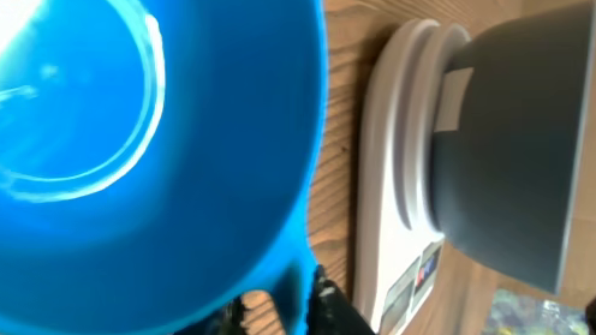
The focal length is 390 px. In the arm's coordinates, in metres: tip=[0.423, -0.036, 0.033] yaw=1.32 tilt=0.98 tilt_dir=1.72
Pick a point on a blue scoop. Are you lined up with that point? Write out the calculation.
Blue scoop: pixel (109, 99)
Spot straight below the gripper: (277, 296)
Offset right in the image ≈ -0.014 m
Offset up in the image ≈ 0.048 m
Image right, in the arm's axes = (cos(yaw), sin(yaw)) = (cos(1.32), sin(1.32)) = (0.248, 0.969)
Image up, in the arm's axes = (-sin(yaw), cos(yaw)) = (-0.969, 0.248)
Move = offset right * image right + offset up * image up = -0.014 * (0.248, 0.969) + 0.048 * (-0.969, 0.248) = (-0.050, -0.002) m
New position = tip + move = (0.423, -0.036) + (-0.050, -0.002) = (0.373, -0.038) m
Distance to move = sqrt((-0.050)^2 + (-0.002)^2) = 0.050 m
Lined up (within 0.02 m)? 0.050 >= 0.02, so no
